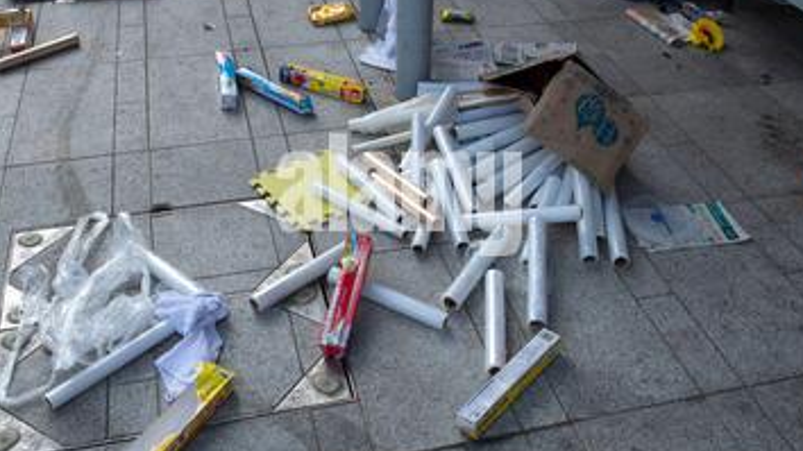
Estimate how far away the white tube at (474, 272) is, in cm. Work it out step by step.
Edge pixels: (507, 227), (443, 306)
Actual size ≈ 42.8 cm
Apparent size = sqrt((507 - 443)^2 + (306 - 227)^2) = 102 px
Focal length ≈ 820 px
Depth = focal length * actual size / apparent size = 820 * 42.8 / 102 = 344.1 cm
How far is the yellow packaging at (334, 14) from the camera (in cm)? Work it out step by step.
Edge pixels: (307, 17), (355, 11)
Actual size ≈ 31.4 cm
Apparent size = sqrt((355 - 307)^2 + (17 - 11)^2) = 48 px
Depth = focal length * actual size / apparent size = 820 * 31.4 / 48 = 536.4 cm
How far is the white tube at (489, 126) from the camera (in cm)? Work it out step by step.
Edge pixels: (455, 136), (524, 115)
Actual size ≈ 37.4 cm
Apparent size = sqrt((524 - 455)^2 + (136 - 115)^2) = 72 px
Depth = focal length * actual size / apparent size = 820 * 37.4 / 72 = 425.9 cm
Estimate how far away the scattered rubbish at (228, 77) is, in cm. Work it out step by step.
Edge pixels: (225, 51), (230, 111)
Actual size ≈ 33.3 cm
Apparent size = sqrt((230 - 225)^2 + (111 - 51)^2) = 60 px
Depth = focal length * actual size / apparent size = 820 * 33.3 / 60 = 455.1 cm
